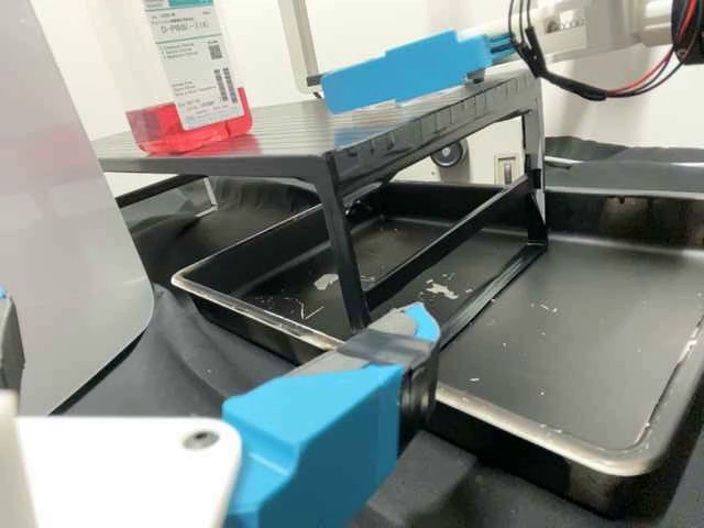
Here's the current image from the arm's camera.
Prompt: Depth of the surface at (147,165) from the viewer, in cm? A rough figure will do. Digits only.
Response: 37

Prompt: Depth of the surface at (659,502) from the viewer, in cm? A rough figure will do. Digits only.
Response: 21

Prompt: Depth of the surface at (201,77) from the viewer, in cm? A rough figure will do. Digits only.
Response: 35

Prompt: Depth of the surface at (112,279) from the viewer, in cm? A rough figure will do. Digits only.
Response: 41

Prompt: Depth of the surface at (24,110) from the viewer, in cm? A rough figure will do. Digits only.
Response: 35

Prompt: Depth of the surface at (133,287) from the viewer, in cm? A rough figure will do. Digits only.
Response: 42

